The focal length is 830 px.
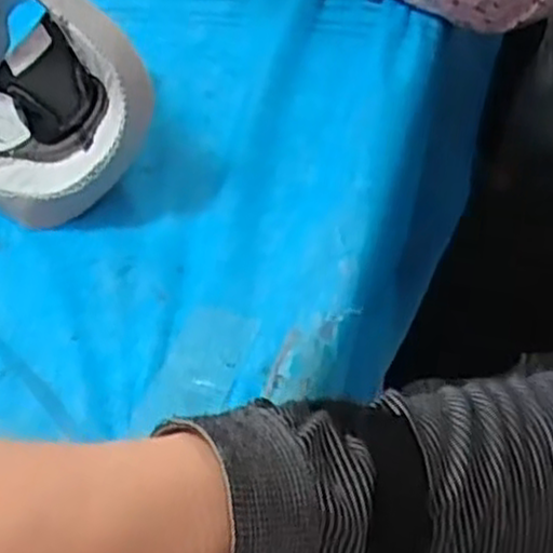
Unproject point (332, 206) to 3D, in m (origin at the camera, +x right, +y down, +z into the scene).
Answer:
(0.039, -0.049, 0.585)

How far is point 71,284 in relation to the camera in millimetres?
542

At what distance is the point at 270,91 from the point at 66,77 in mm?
178

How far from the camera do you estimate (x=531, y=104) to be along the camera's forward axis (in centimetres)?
90.2

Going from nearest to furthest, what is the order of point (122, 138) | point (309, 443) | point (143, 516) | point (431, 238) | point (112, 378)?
point (143, 516) < point (309, 443) < point (112, 378) < point (122, 138) < point (431, 238)

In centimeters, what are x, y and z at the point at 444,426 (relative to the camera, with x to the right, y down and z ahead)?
(6.2, 5.5, 30.7)

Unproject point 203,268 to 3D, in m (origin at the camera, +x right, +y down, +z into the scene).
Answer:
(-0.048, -0.005, 0.547)

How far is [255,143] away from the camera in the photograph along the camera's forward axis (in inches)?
25.92

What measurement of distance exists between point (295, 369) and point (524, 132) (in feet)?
1.83

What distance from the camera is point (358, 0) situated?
855 millimetres

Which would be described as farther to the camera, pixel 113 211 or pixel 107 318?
pixel 113 211

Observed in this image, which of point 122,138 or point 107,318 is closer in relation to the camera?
point 107,318

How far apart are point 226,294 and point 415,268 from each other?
0.38m

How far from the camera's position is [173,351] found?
494 millimetres

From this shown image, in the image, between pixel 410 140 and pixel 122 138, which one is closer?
pixel 122 138

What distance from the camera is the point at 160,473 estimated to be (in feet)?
0.80

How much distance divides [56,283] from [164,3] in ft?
1.39

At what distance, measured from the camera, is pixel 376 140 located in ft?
2.10

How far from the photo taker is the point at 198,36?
2.662 feet

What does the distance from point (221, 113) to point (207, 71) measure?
0.08 metres

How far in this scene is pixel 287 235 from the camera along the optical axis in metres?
0.57

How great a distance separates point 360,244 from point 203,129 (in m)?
0.21

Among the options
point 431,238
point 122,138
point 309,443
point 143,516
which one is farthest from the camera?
point 431,238
